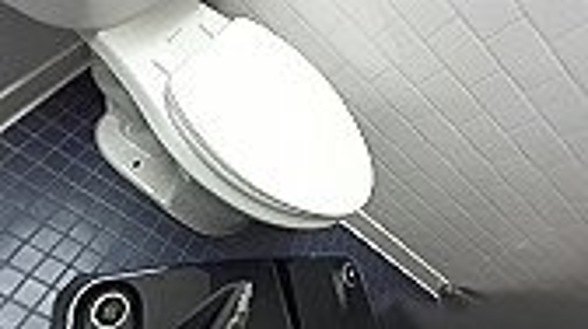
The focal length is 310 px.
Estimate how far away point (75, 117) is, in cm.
84.5
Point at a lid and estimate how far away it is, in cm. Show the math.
Position in the image: (257, 106)
Edge pixels: (200, 53), (356, 209)
Span in pixels = sqrt((356 - 200)**2 + (209 - 53)**2) = 221 px
True span ~ 40.8 cm
Distance from the camera = focal length * true span / span in pixels = 310 * 40.8 / 221 = 57.2 cm
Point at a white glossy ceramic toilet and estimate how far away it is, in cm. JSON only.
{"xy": [229, 120], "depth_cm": 52.4}
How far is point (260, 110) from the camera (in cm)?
57.1
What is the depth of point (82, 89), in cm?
88.0
